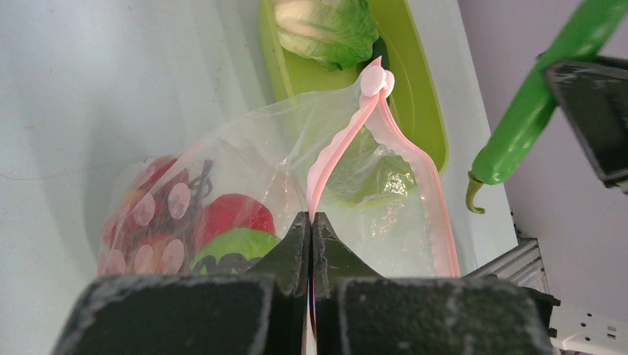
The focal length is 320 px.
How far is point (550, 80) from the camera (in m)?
0.207
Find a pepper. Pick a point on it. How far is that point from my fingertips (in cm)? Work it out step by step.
Where the fingertips would meet: pixel (312, 218), depth: about 14.9 cm
Pepper: pixel (596, 18), depth: about 19.1 cm
Ahead = object depth - fingertip depth = 19.1 - 14.9 = 4.2 cm
Right of the fingertips: about 17.1 cm
Down from the fingertips: about -11.5 cm
Straight-line distance = sqrt(ahead^2 + right^2 + down^2) = sqrt(4.2^2 + 17.1^2 + (-11.5)^2) = 21.0 cm
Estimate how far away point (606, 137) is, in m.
0.203
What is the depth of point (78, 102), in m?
0.337
